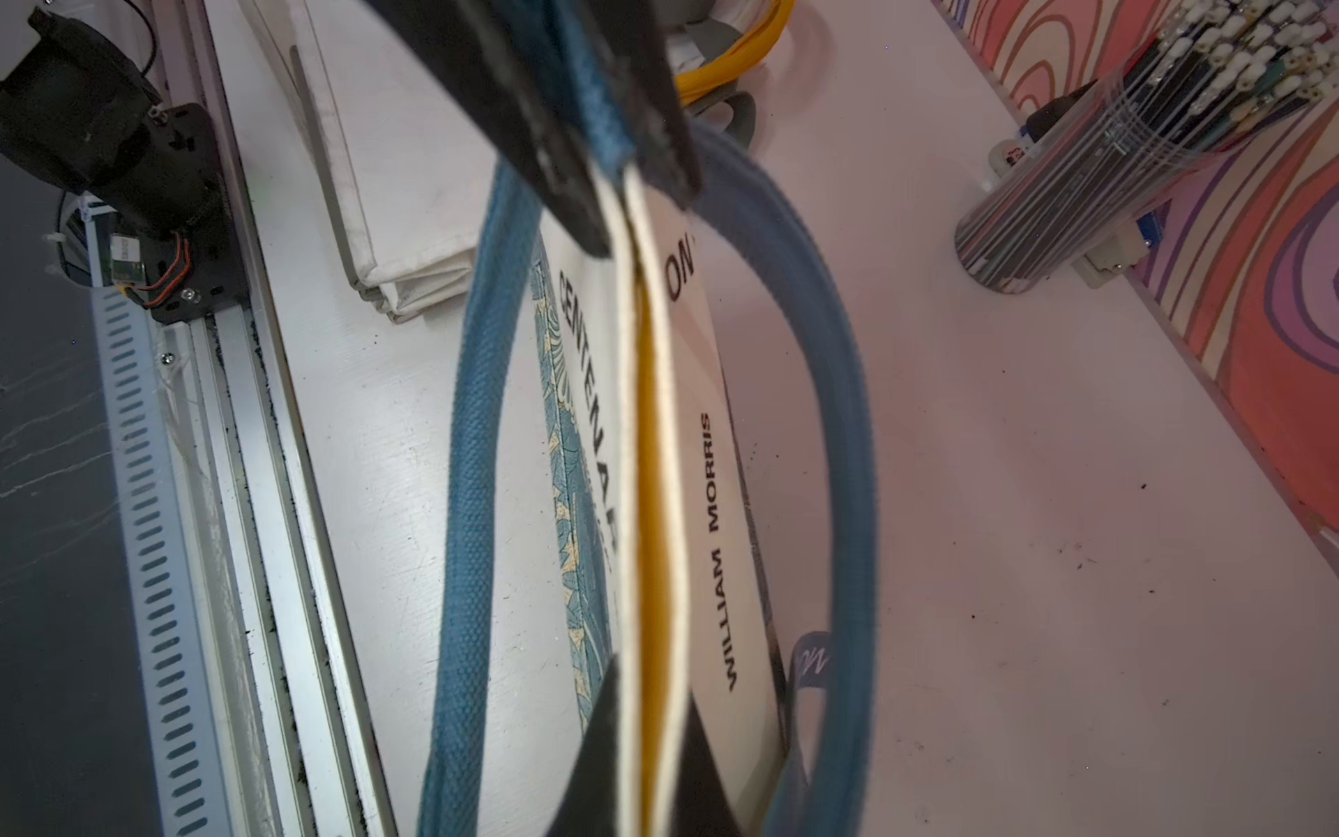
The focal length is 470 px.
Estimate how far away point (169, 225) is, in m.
0.383
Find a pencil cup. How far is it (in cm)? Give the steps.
Position in the image: (1090, 178)
Endpoints: (1037, 143), (1108, 236)
Size in pixels = √((1108 - 1037)² + (236 - 143)²) = 117 px
True size ≈ 8.0 cm
Depth = focal length · true size / size in pixels = 470 · 8.0 / 117 = 32.1 cm
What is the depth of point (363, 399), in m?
0.375
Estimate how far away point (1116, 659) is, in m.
0.342
